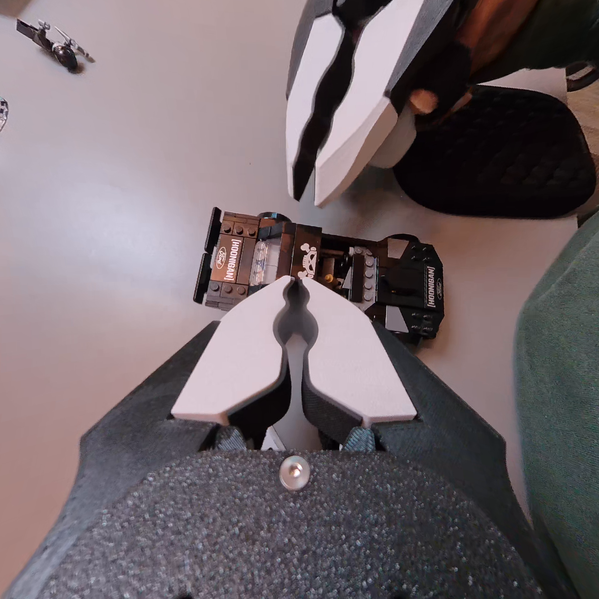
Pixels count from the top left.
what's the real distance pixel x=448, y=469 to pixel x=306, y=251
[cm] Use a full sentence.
In the real scene, pixel x=448, y=469 and pixel x=306, y=251 are separated by 12.2 centimeters, point to point.

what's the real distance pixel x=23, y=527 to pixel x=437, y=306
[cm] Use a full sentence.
In the real scene, pixel x=23, y=527 and pixel x=437, y=306 are separated by 26.9 centimeters, point to point.

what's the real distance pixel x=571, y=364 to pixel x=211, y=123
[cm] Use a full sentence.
In the real scene, pixel x=571, y=364 and pixel x=211, y=123 are separated by 31.3 centimeters, point to point.

